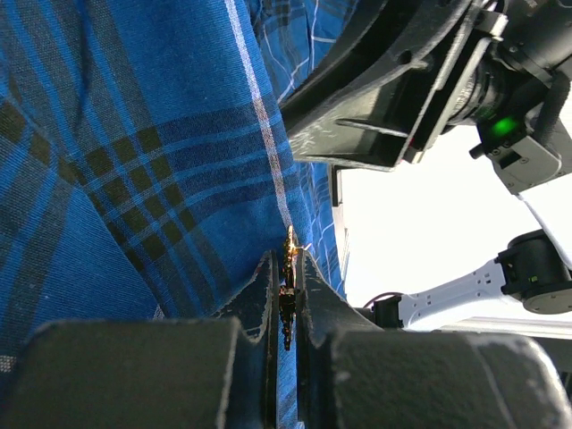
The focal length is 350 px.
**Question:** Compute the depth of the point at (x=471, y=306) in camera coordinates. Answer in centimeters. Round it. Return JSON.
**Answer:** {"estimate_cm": 52}

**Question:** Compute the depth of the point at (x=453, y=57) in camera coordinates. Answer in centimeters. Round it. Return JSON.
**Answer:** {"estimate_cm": 18}

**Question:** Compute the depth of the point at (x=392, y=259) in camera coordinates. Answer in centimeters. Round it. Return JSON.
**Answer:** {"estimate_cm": 96}

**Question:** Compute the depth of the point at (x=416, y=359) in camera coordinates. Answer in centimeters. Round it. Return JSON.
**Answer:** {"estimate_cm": 3}

